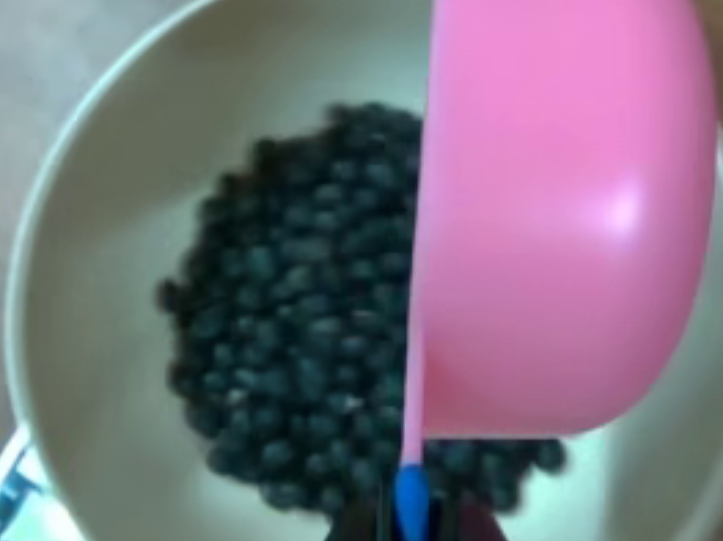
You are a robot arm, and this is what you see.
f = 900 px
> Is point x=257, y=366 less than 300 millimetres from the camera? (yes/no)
Yes
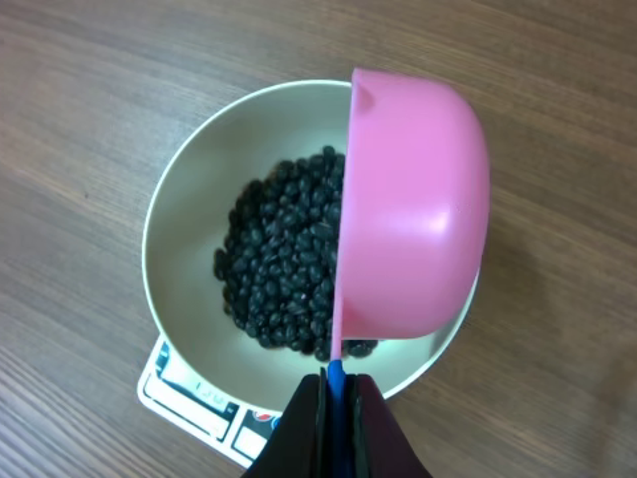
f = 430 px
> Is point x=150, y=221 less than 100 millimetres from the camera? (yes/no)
No
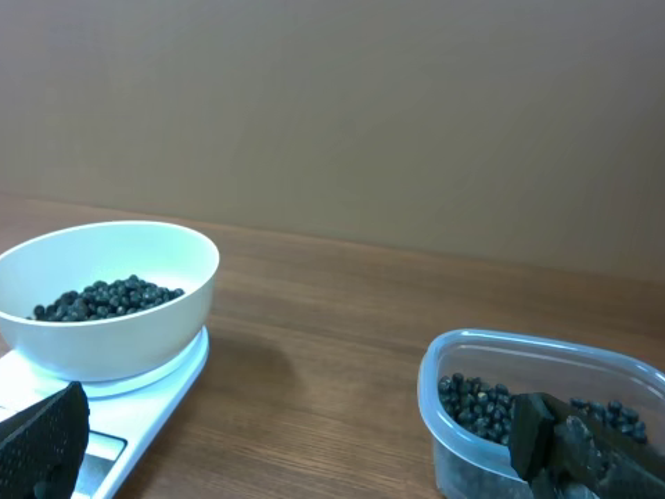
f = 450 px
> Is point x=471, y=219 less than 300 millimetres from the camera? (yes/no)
No
